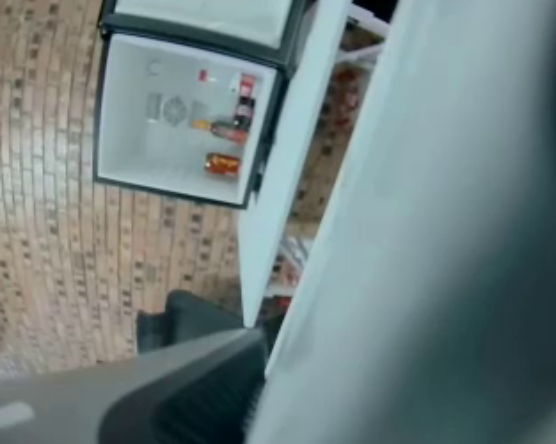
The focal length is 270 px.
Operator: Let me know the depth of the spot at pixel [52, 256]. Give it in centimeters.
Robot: Looks like 104.0 centimeters.
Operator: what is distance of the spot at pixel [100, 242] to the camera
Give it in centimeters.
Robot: The spot at pixel [100, 242] sits about 105.3 centimeters away.
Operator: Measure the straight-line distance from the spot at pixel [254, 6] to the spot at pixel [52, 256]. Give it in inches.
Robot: It comes to 51.7 inches.
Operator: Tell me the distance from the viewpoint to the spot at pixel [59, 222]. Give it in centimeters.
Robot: Looks like 98.0 centimeters.
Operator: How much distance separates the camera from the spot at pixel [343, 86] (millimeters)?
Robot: That's 901 millimeters.
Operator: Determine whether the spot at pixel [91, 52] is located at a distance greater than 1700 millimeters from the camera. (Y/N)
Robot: N
